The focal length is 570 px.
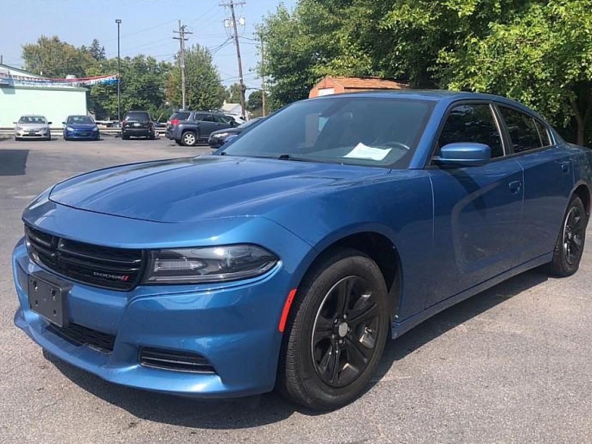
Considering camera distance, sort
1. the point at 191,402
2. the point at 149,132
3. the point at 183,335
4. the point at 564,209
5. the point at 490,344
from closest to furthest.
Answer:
the point at 183,335
the point at 191,402
the point at 490,344
the point at 564,209
the point at 149,132

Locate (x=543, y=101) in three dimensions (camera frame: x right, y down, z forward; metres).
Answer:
(5.13, -2.50, 11.80)

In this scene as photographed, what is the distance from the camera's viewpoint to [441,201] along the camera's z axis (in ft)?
10.6

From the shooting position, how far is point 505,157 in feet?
13.4

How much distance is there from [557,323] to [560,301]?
541 mm

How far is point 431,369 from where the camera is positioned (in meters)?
3.24

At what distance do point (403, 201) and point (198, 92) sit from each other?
6830cm

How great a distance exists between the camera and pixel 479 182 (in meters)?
3.61

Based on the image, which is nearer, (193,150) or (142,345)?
(142,345)

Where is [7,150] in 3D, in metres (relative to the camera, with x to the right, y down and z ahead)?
(-10.52, -2.61, 20.49)

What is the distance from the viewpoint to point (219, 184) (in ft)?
9.33

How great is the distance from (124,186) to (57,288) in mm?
649

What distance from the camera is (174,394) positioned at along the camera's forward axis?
2334 mm

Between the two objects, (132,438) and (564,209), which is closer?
(132,438)

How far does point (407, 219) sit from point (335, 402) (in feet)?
3.28

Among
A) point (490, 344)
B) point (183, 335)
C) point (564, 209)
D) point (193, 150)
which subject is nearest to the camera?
point (183, 335)

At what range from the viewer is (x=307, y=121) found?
3.99 metres

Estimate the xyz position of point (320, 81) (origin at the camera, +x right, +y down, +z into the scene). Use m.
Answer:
(0.82, -4.82, 19.35)

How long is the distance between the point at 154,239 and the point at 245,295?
437mm

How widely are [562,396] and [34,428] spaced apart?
8.46ft

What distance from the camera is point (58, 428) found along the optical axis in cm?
254

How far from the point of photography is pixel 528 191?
13.6ft

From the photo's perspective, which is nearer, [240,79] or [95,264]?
[95,264]
